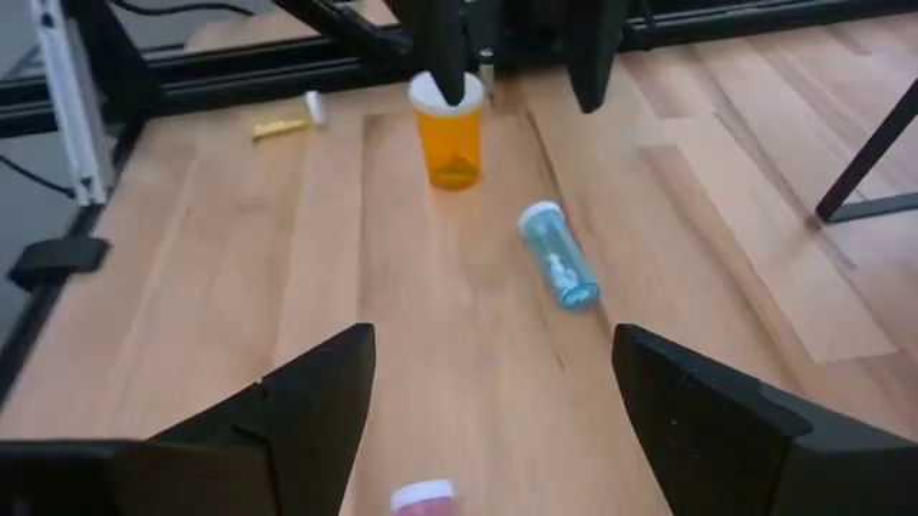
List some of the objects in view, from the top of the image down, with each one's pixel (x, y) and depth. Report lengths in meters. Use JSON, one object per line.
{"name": "orange pill bottle", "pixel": [449, 135], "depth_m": 0.294}
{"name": "blue transparent vial", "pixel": [542, 225], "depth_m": 0.275}

